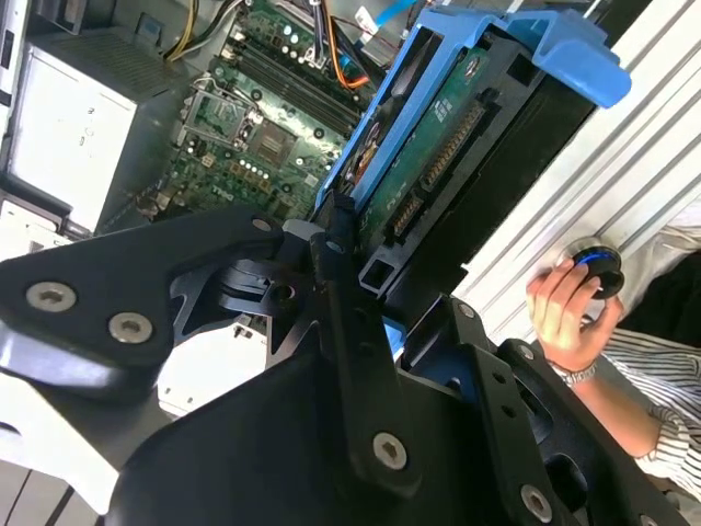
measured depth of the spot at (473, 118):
0.113 m
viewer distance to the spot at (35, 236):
0.371 m
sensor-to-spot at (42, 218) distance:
0.364 m
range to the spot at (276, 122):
0.464 m
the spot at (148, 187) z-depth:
0.483 m
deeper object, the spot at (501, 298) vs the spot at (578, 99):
The spot at (501, 298)
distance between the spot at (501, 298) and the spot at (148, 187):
0.465 m
